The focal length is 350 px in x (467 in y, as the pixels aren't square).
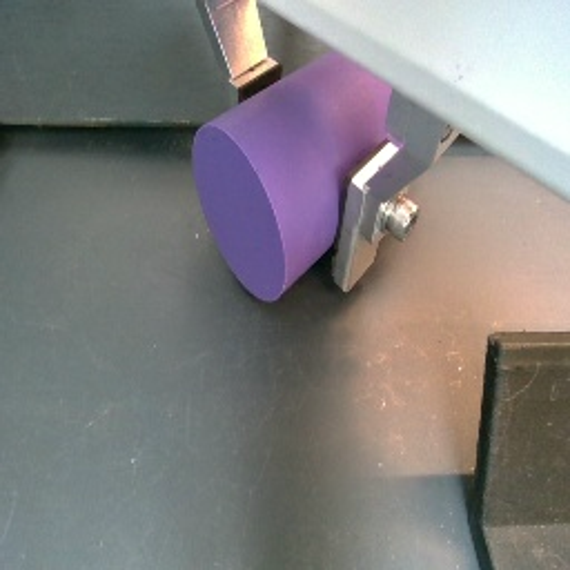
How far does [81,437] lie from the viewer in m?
0.113

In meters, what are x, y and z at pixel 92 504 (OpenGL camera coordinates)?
(-0.056, -0.049, -0.104)

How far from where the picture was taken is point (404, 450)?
0.114 m

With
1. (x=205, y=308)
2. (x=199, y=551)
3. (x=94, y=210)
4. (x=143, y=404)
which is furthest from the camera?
(x=94, y=210)

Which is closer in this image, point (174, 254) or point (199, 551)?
point (199, 551)

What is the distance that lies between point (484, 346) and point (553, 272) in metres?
0.052

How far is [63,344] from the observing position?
0.426 feet

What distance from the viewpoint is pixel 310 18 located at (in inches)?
3.07

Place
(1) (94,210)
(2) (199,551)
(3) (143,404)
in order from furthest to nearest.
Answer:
(1) (94,210) > (3) (143,404) > (2) (199,551)

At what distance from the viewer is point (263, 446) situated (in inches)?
4.47

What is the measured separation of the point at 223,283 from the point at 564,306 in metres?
0.143

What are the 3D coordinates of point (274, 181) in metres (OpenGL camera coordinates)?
(-0.001, 0.027, -0.117)

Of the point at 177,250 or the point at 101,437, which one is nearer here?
the point at 101,437

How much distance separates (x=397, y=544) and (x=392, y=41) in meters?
0.099

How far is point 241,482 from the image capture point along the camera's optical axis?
10.8 cm

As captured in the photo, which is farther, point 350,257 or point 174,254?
point 174,254

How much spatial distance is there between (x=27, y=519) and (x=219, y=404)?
0.197 ft

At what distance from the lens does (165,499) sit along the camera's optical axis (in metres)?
0.105

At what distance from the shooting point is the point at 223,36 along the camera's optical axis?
14.3 centimetres

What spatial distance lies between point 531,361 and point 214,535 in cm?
9.4

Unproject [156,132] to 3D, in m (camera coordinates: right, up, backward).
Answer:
(-0.069, 0.066, -0.198)

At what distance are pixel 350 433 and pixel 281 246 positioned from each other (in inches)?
2.08

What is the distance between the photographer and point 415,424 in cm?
11.9
